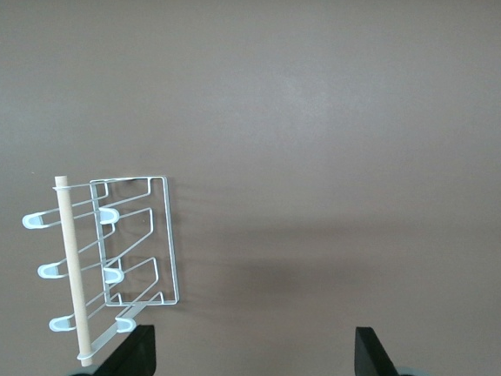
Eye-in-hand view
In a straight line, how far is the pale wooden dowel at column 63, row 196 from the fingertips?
roughly 14.2 inches
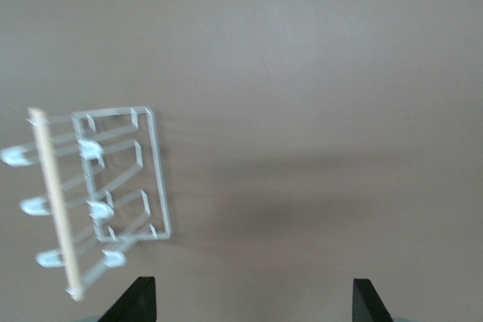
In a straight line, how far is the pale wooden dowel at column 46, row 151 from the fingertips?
roughly 14.3 inches
